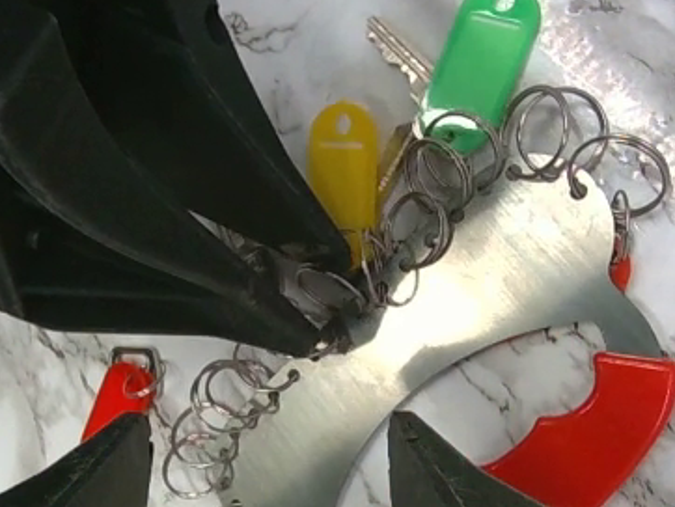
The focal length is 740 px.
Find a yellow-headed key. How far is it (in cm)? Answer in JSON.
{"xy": [342, 140], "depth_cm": 21.2}
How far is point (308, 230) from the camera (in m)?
0.20
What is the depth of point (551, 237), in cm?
19.7
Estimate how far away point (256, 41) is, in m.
0.24
